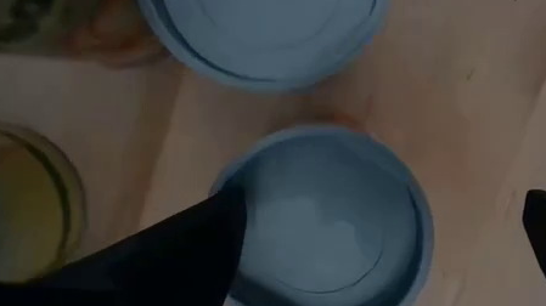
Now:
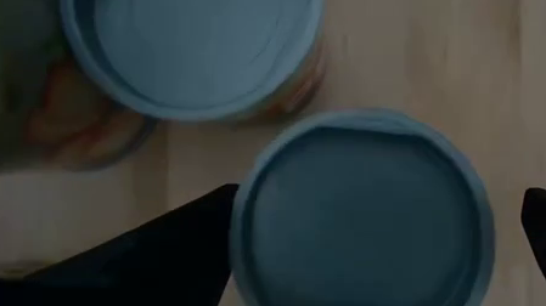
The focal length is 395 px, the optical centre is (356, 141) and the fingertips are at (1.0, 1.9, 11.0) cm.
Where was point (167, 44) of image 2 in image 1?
out of view
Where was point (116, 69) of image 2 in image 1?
[166, 6]
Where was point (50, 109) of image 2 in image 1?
[93, 26]
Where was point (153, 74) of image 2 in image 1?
[197, 22]
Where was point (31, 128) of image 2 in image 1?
[73, 39]
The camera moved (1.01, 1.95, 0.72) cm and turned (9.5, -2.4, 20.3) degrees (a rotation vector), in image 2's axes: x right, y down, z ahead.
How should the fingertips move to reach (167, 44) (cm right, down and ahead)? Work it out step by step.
Match in image 1: out of view, so can't triangulate
Depth by eye ≈ 10.5 cm
Right of the camera = (x - centre x) * depth / focal length = (167 - 356) * 10.5 / 395 = -5.0 cm
Down from the camera = (y - centre y) * depth / focal length = (44 - 141) * 10.5 / 395 = -2.6 cm
Offset = (right, down, depth) - fingertips = (-5.0, -2.6, 10.5) - (1.0, 1.9, 11.0) = (-6.0, -4.5, -0.5) cm
Would closing now pinch that exact spot? no
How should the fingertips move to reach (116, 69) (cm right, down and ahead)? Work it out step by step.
Match in image 1: (166, 6)
Lens distortion: small
Corrected for the turn = (166, 6) rotated by (-9.5, 2.4, -20.3) degrees = (169, 143)
Disparity in y = 143 - 69 = 74 px
Pixels from centre = 143 - 141 = 2 px
Depth = (focal length * move down - pixels from centre * move ahead) / disparity = (395 * 1.95 - 2 * 0.72) / 74 = (770.25 - 1.44) / 74 = 768.81 / 74 = 10.4 cm
Right of the camera = (x - centre x) * depth / focal length = (116 - 356) * 10.4 / 395 = -6.3 cm
Down from the camera = (y - centre y) * depth / focal length = (69 - 141) * 10.4 / 395 = -1.9 cm
Offset = (right, down, depth) - fingertips = (-6.3, -1.9, 10.4) - (1.0, 1.9, 11.0) = (-7.3, -3.8, -0.6) cm
Would closing now pinch that exact spot? no
